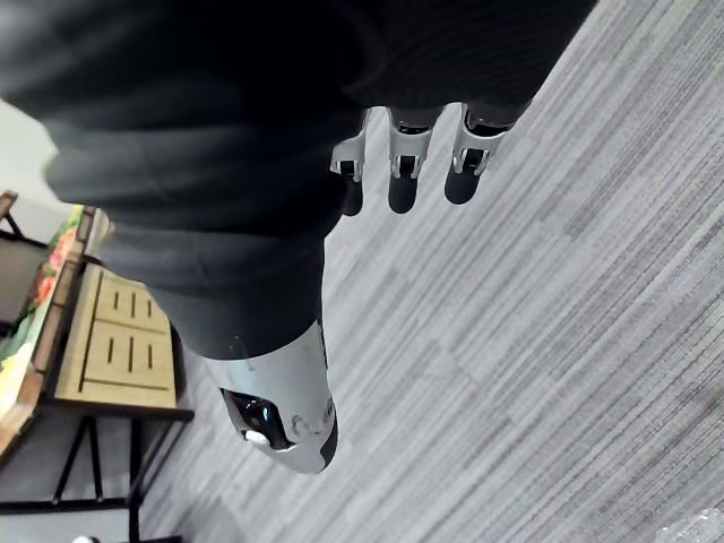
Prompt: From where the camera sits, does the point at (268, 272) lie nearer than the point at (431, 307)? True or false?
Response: True

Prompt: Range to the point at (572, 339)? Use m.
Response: ~0.588 metres

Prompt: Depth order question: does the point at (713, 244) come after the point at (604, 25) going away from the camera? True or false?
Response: False

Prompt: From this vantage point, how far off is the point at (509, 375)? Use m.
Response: ~0.644 metres

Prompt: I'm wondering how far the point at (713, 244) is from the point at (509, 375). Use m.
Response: ~0.362 metres

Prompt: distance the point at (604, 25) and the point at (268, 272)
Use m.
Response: ~1.050 metres

